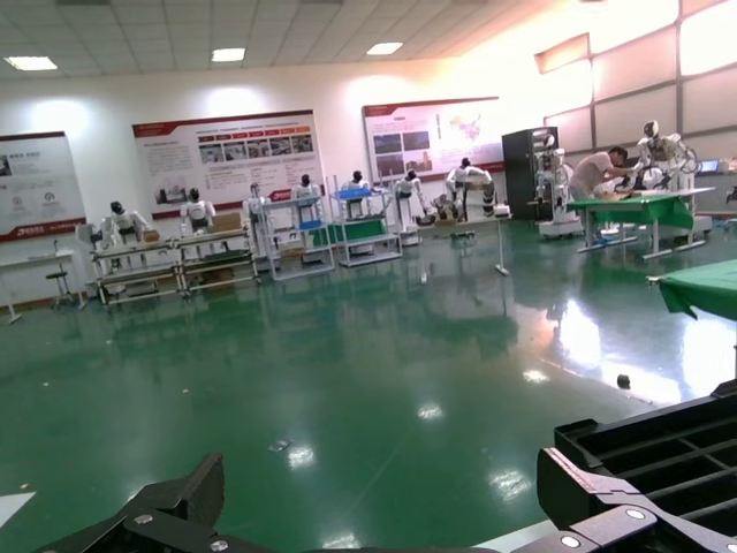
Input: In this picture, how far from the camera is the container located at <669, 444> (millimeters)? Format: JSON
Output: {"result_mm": 588}
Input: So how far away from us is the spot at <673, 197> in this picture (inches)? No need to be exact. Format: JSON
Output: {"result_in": 176}
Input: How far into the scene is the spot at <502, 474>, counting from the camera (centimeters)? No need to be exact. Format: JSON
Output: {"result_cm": 179}
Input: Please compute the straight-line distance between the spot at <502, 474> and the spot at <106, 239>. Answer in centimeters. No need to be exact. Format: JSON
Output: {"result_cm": 592}
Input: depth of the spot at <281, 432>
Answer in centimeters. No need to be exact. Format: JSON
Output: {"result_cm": 236}
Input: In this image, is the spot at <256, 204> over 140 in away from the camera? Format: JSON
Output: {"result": true}
